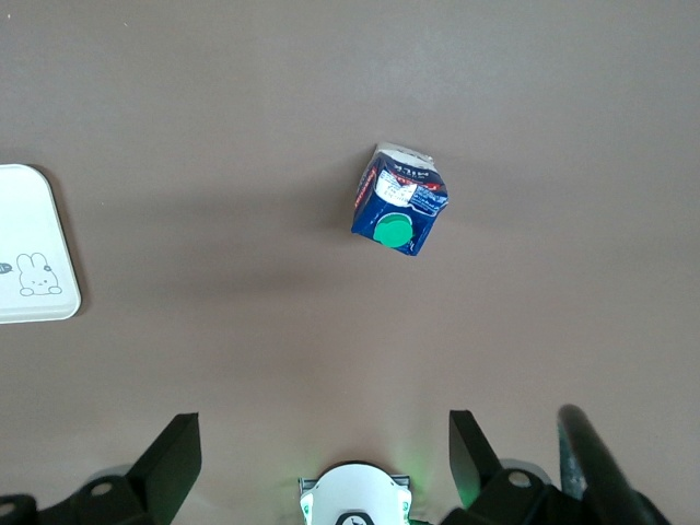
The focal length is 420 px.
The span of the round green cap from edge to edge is 3.2 centimetres.
